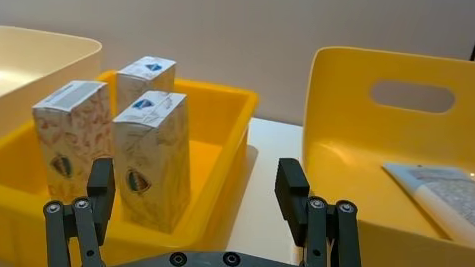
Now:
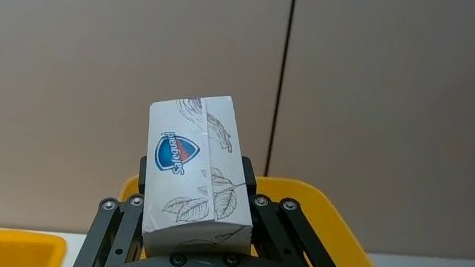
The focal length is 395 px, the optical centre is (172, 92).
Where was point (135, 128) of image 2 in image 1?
[326, 10]
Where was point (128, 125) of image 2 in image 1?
[319, 6]
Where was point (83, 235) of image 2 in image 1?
[259, 119]
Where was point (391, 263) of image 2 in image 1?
out of view
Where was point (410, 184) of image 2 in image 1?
out of view
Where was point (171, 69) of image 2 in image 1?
out of view
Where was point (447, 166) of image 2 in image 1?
out of view
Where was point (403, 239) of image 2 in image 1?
out of view
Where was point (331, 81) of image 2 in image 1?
out of view
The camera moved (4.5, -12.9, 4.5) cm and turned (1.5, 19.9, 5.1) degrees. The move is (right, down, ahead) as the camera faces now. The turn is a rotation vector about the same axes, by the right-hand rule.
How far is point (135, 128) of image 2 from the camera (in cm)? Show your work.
In image 1: (326, 10)
Lens distortion: small
Without the rotation = (326, 10) rotated by (-1.5, -19.9, -5.1) degrees = (175, 19)
Disparity in y = 19 - 128 = -109 px
Pixels from centre = 19 - 92 = -73 px
Depth = (focal length * move down - pixels from centre * move ahead) / disparity = (395 * (-12.9) - (-73) * 4.5) / (-109) = (-5095.5 - (-328.5)) / (-109) = -4767 / (-109) = 43.7 cm
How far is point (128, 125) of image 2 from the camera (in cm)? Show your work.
In image 1: (319, 6)
Lens distortion: small
Without the rotation = (319, 6) rotated by (-1.5, -19.9, -5.1) degrees = (168, 16)
Disparity in y = 16 - 125 = -109 px
Pixels from centre = 16 - 92 = -76 px
Depth = (focal length * move down - pixels from centre * move ahead) / disparity = (395 * (-12.9) - (-76) * 4.5) / (-109) = (-5095.5 - (-342)) / (-109) = -4753.5 / (-109) = 43.6 cm
